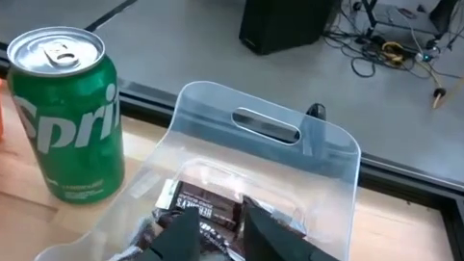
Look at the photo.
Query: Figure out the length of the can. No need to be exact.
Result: 5 in.
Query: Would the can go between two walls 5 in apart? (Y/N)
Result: Y.
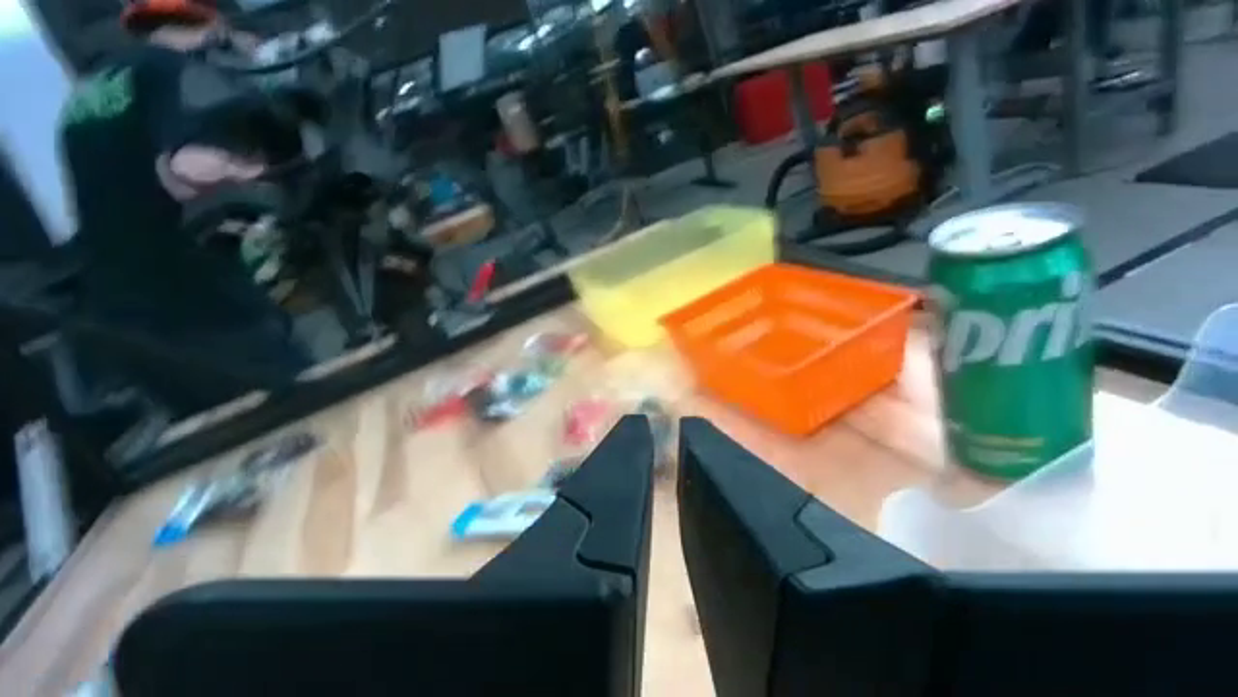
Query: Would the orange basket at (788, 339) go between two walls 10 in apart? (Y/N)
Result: Y.
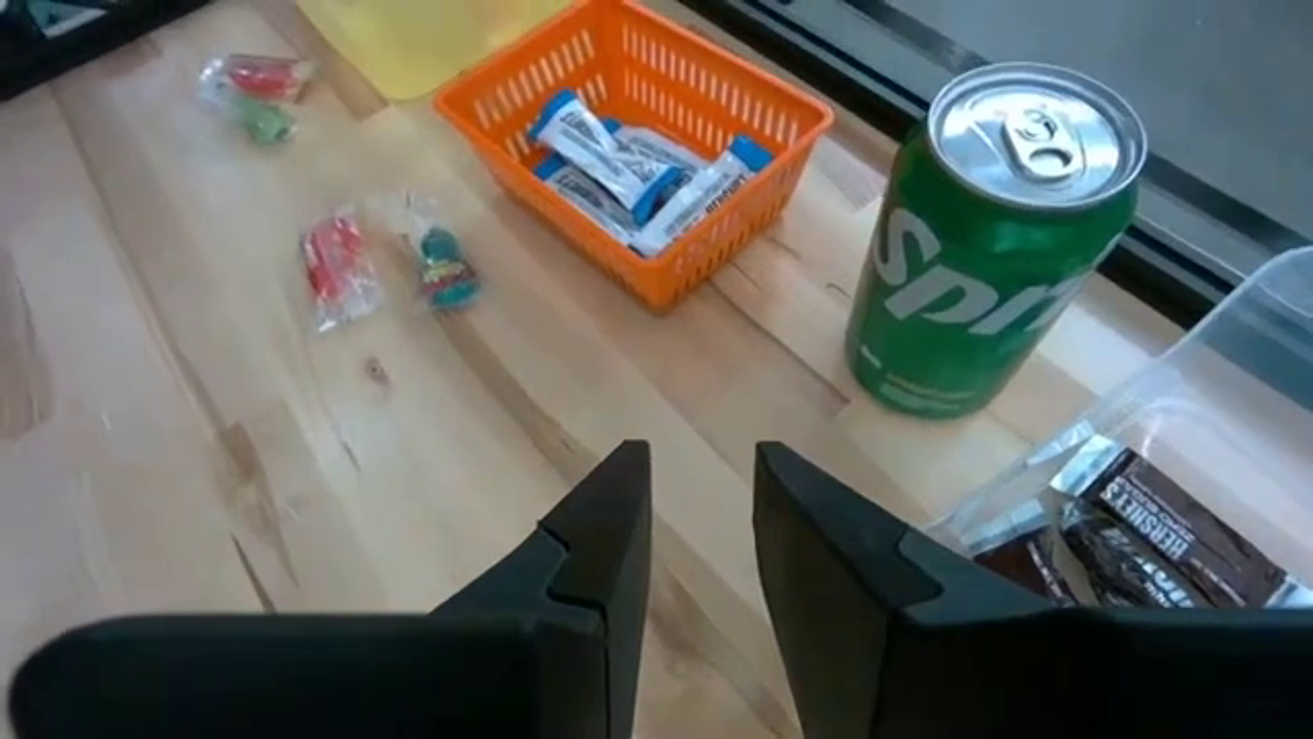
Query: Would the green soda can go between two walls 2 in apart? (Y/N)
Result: N.
